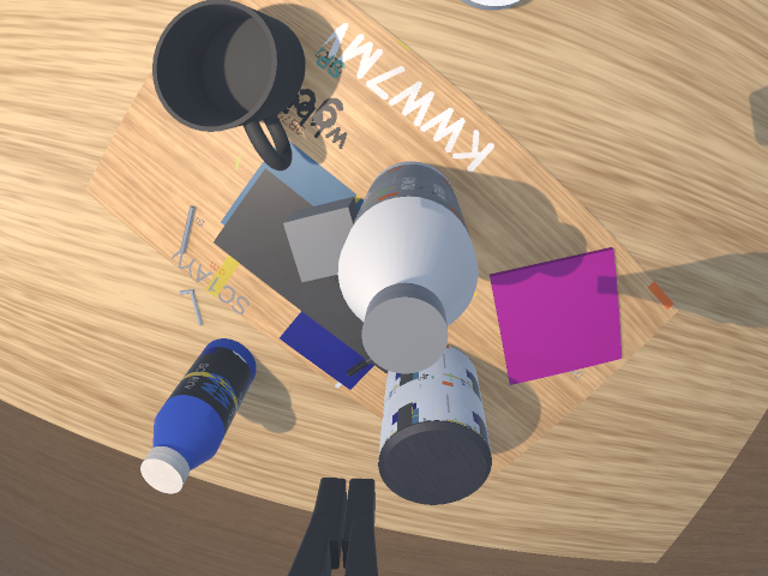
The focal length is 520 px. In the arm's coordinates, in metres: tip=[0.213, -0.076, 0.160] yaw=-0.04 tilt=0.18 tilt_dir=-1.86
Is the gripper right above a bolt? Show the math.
Bolt: pixel (359, 366)
Going straight down, the gripper lands at: (371, 351)
Gap right in the image ≈ -0.027 m
Gap up in the image ≈ -0.122 m
Image right, in the arm's axes = (cos(yaw), sin(yaw)) = (cos(-0.04), sin(-0.04)) = (0.999, -0.040)
Image up, in the arm's axes = (-sin(yaw), cos(yaw)) = (0.040, 0.999)
Move = gap right × image right + gap up × image up = -0.027 × (0.999, -0.040) + (-0.122) × (0.040, 0.999) = (-0.032, -0.121) m
Target = tip + move = (0.213, -0.076) + (-0.032, -0.121) = (0.181, -0.197) m
Length of the move = √((-0.032)² + (-0.121)²) = 0.125 m
Lined up (within 0.02 m)? 0.125 ≥ 0.02, so no
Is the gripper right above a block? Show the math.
Block: pixel (319, 237)
Going straight down, the gripper lands at: (371, 351)
Gap right in the image ≈ -0.049 m
Gap up in the image ≈ -0.008 m (measured parallel to the ground, though from here the point appears above the landing spot)
Image right, in the arm's axes = (cos(yaw), sin(yaw)) = (cos(-0.04), sin(-0.04)) = (0.999, -0.040)
Image up, in the arm's axes = (-sin(yaw), cos(yaw)) = (0.040, 0.999)
Move = gap right × image right + gap up × image up = -0.049 × (0.999, -0.040) + (-0.008) × (0.040, 0.999) = (-0.049, -0.006) m
Target = tip + move = (0.213, -0.076) + (-0.049, -0.006) = (0.164, -0.082) m
Length of the move = √((-0.049)² + (-0.006)²) = 0.049 m
Lined up (within 0.02 m)? 0.049 ≥ 0.02, so no
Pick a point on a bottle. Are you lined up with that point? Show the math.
Bottle: pixel (408, 259)
Going straight down, the gripper lands at: (371, 351)
Gap right in the image ≈ 0.011 m
Gap up in the image ≈ 0.024 m
Image right, in the arm's axes = (cos(yaw), sin(yaw)) = (cos(-0.04), sin(-0.04)) = (0.999, -0.040)
Image up, in the arm's axes = (-sin(yaw), cos(yaw)) = (0.040, 0.999)
Move = gap right × image right + gap up × image up = 0.011 × (0.999, -0.040) + 0.024 × (0.040, 0.999) = (0.012, 0.024) m
Target = tip + move = (0.213, -0.076) + (0.012, 0.024) = (0.225, -0.052) m
Length of the move = √(0.012² + 0.024²) = 0.027 m
Lined up (within 0.02 m)? 0.027 ≥ 0.02, so no
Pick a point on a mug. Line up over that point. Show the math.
Mug: pixel (231, 73)
Going straight down, the gripper lands at: (371, 351)
Gap right in the image ≈ -0.116 m
Gap up in the image ≈ 0.103 m
Image right, in the arm's axes = (cos(yaw), sin(yaw)) = (cos(-0.04), sin(-0.04)) = (0.999, -0.040)
Image up, in the arm's axes = (-sin(yaw), cos(yaw)) = (0.040, 0.999)
Move = gap right × image right + gap up × image up = -0.116 × (0.999, -0.040) + 0.103 × (0.040, 0.999) = (-0.112, 0.108) m
Target = tip + move = (0.213, -0.076) + (-0.112, 0.108) = (0.101, 0.032) m
Length of the move = √((-0.112)² + 0.108²) = 0.156 m
Lined up before the move (within 0.02 m)? 0.156 ≥ 0.02, so no
